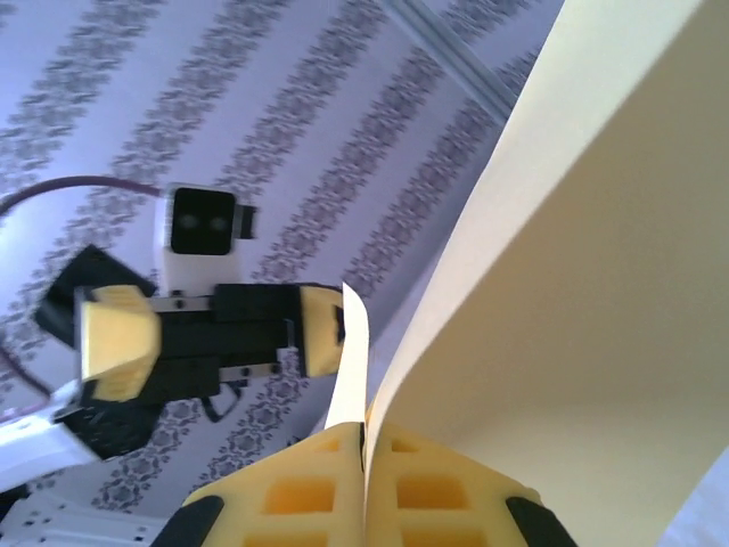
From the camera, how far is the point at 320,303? Around 0.273 m.
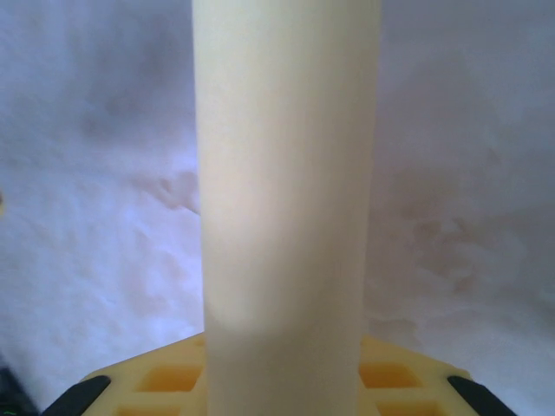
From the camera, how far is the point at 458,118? Around 0.123 m.
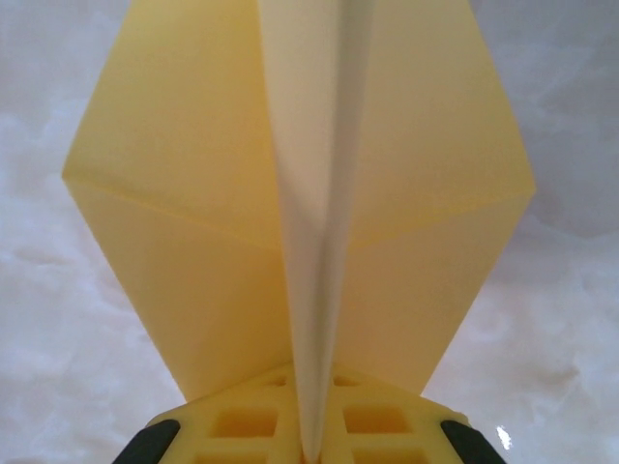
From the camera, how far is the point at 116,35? Around 0.124 m.
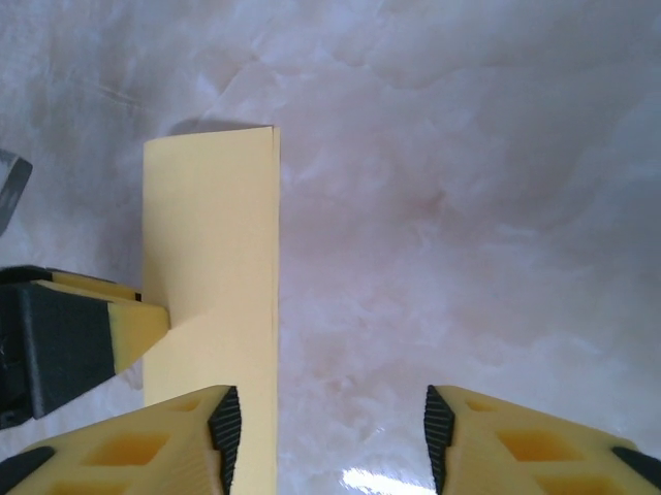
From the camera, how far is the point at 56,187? Around 0.349 m.
